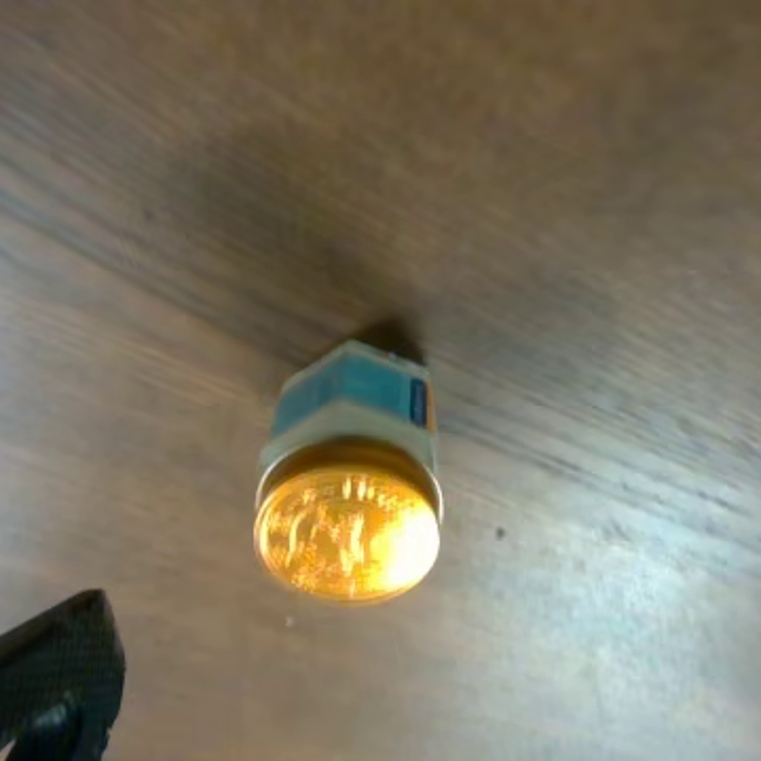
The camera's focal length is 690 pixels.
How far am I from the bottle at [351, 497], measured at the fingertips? about 54 millimeters
